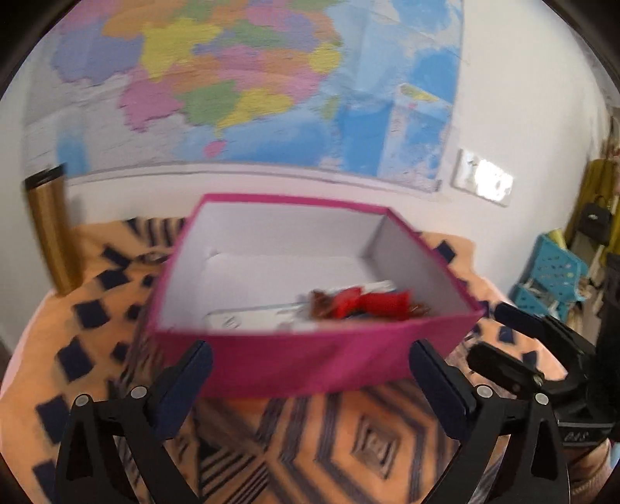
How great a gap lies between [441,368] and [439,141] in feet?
1.491

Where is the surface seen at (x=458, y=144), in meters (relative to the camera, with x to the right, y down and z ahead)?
(0.303, -0.258, 0.370)

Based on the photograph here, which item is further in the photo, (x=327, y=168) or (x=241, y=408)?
(x=327, y=168)

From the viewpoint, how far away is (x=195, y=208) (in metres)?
0.267

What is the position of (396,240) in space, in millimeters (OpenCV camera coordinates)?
(136, -47, 356)

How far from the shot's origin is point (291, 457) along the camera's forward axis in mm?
155

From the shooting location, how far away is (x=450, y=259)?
0.477 meters

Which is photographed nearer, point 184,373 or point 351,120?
point 184,373

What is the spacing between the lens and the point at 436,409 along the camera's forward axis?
2.79 inches

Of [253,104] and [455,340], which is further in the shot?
[253,104]

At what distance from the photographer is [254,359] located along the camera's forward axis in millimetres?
158

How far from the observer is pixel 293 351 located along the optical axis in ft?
0.526

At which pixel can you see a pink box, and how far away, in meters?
(310,365), 0.176 meters

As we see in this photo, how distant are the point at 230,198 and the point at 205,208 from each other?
0.039 meters

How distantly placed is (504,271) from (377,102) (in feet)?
2.314

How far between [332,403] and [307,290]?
0.167 m

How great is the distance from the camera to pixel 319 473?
0.144 metres

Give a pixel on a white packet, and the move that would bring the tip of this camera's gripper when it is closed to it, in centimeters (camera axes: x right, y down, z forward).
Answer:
(256,316), offset (-6.0, 1.6, 12.3)

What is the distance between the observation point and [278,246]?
0.386 metres
